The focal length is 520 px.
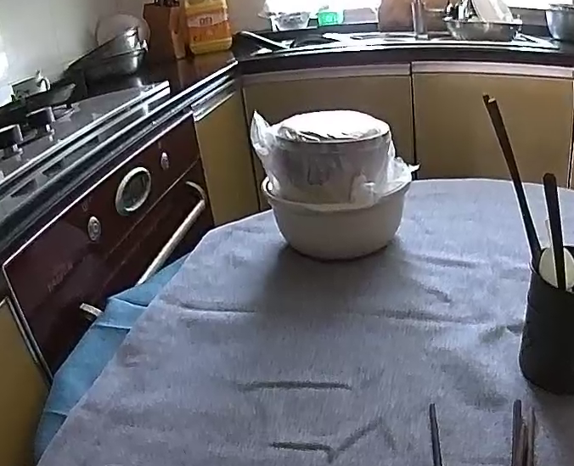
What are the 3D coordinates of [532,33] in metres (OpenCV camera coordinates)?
(0.801, -0.709, 1.532)

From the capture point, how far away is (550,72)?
3.754 feet

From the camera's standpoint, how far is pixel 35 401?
47.0 centimetres

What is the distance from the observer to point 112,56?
1425 mm

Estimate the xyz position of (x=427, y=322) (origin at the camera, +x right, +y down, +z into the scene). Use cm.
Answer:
(13.8, 8.6, 49.2)

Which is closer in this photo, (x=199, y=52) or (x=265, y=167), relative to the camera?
(x=265, y=167)

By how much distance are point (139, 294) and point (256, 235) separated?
190 mm

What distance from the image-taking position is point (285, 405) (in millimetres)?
413

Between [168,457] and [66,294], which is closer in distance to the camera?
[168,457]

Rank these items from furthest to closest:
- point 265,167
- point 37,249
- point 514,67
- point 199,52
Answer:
point 199,52
point 514,67
point 265,167
point 37,249

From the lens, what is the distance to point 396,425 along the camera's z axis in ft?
1.240

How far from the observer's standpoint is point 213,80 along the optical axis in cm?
110.2

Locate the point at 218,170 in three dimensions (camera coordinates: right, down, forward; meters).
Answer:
(-0.145, -0.136, 1.107)

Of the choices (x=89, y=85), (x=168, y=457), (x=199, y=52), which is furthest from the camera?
(x=199, y=52)

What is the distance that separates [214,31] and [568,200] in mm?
1353

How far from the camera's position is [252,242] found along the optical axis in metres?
0.699

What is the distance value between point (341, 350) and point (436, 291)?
137 millimetres

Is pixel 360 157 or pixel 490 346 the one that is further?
pixel 360 157

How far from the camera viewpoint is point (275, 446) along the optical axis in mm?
376

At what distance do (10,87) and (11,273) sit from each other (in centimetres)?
97.9

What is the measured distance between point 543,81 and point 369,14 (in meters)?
0.766

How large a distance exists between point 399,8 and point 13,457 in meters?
1.644

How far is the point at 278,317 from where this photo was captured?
53.1 centimetres
